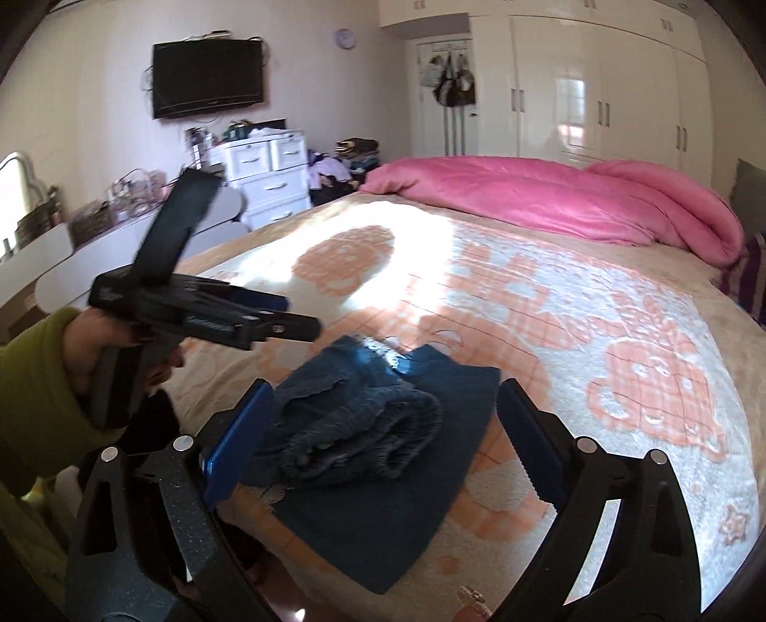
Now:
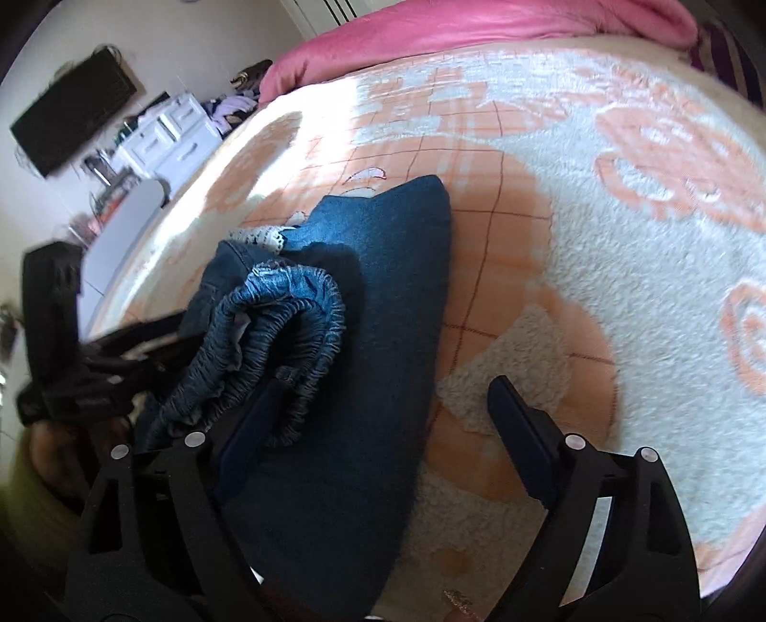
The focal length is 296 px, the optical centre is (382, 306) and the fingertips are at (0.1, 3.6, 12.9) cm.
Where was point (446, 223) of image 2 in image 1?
[495, 399]
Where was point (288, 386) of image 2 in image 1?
[395, 448]
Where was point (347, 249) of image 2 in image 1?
[438, 390]
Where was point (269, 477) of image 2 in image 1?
[358, 492]
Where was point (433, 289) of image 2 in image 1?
[477, 431]
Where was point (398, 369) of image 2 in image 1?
[450, 463]
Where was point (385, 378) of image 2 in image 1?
[442, 465]
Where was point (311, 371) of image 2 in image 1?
[412, 445]
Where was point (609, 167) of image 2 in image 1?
[596, 389]
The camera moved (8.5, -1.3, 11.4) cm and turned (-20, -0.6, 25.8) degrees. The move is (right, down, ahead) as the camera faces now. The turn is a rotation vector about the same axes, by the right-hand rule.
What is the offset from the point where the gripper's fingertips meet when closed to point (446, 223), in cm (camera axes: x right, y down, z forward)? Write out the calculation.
Same point in image 1: (495, 399)
Lens distortion: too large to triangulate
Estimated depth ≈ 16.1 cm
Right of the camera ≈ 3.7 cm
Down from the camera ≈ -4.7 cm
From the fingertips = (right, down, depth) − fingertips = (3.7, -4.7, 16.1) − (0.1, 3.6, 12.9) = (3.6, -8.3, 3.2) cm
Between the fingers? no
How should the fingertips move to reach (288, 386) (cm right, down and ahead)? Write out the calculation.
Same point in image 1: (395, 448)
Lens distortion: too large to triangulate
Estimated depth ≈ 11.9 cm
Right of the camera ≈ -4.0 cm
Down from the camera ≈ 3.5 cm
From the fingertips = (right, down, depth) − fingertips = (-4.0, 3.5, 11.9) − (0.1, 3.6, 12.9) = (-4.1, -0.1, -1.0) cm
Between the fingers? maybe
